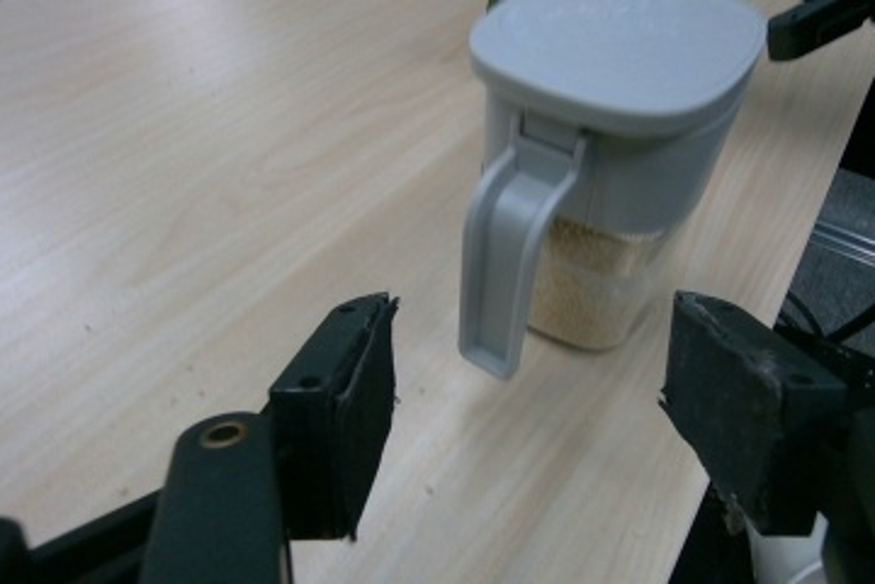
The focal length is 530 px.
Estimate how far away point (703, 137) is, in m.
0.146
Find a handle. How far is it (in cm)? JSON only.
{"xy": [535, 173], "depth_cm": 15.1}
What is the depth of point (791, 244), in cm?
26.4
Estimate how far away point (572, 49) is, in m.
0.144
